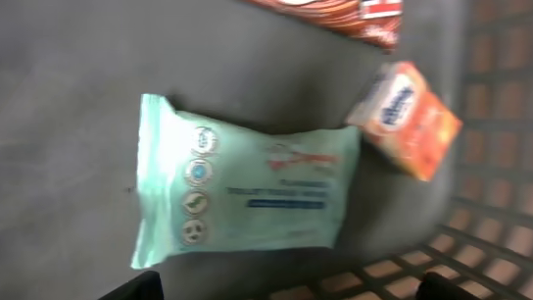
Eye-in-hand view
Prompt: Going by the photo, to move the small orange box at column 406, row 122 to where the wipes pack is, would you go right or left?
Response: left

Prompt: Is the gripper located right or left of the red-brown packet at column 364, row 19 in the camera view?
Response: left

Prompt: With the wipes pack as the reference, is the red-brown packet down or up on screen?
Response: up

